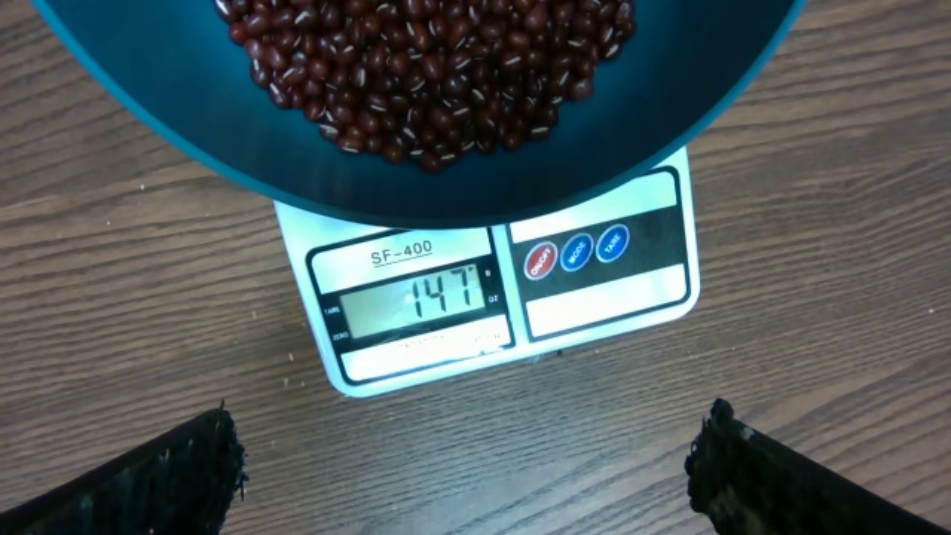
the white scale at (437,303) less than 1 inch from the end effector fingertips
Answer yes or no.
no

The blue bowl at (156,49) right of the gripper? Answer yes or no.
no

In the end effector frame, what up/down move lines me up with the blue bowl?
2.7 inches up

In the direction the gripper is pointing, how far off is the blue bowl?
1.9 inches

